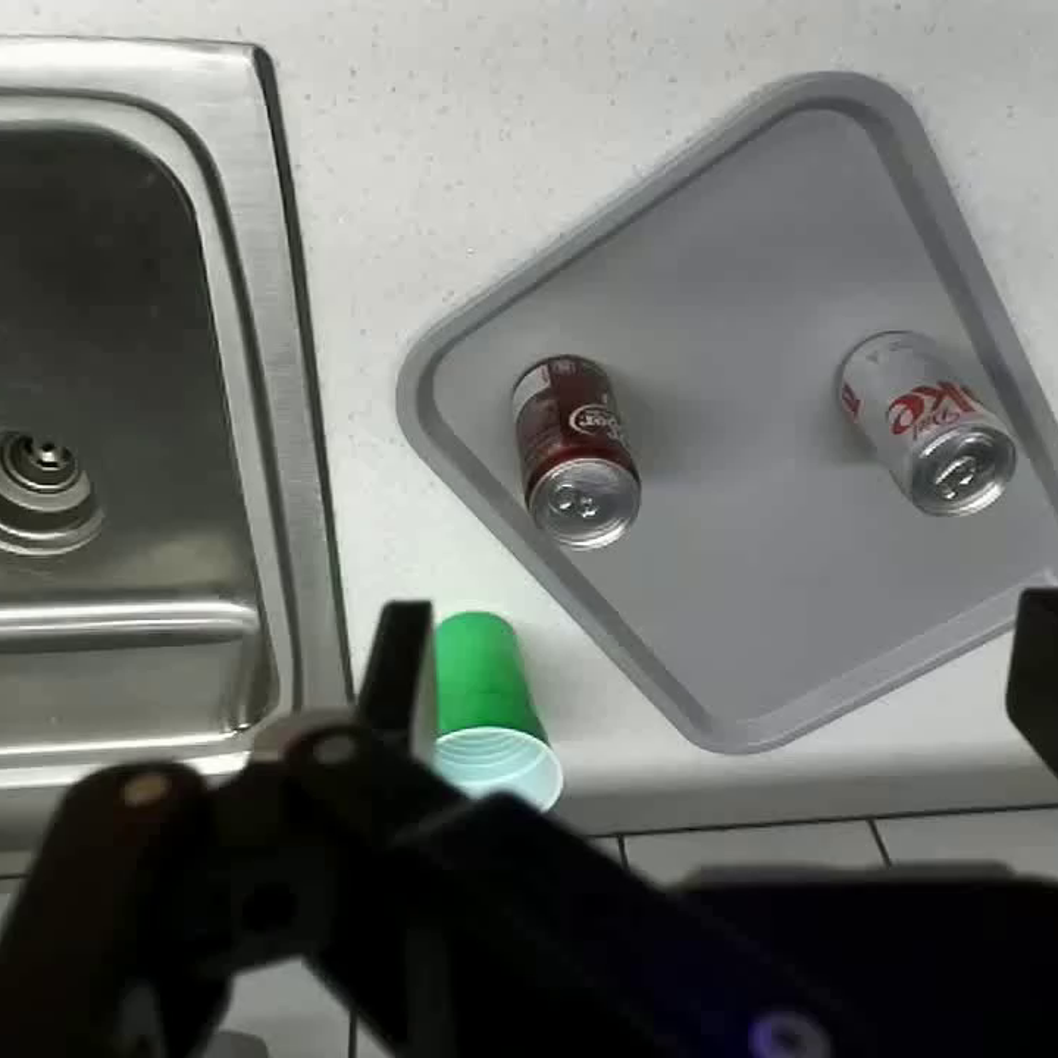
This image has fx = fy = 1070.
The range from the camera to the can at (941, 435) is 517 millimetres.
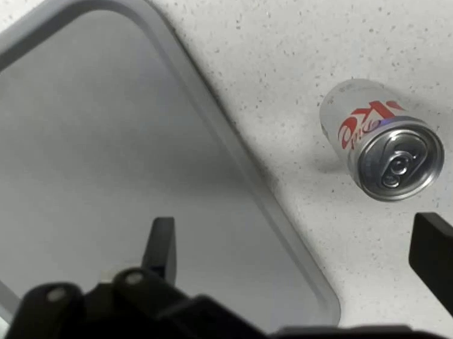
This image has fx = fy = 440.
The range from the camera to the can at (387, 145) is 263 millimetres.
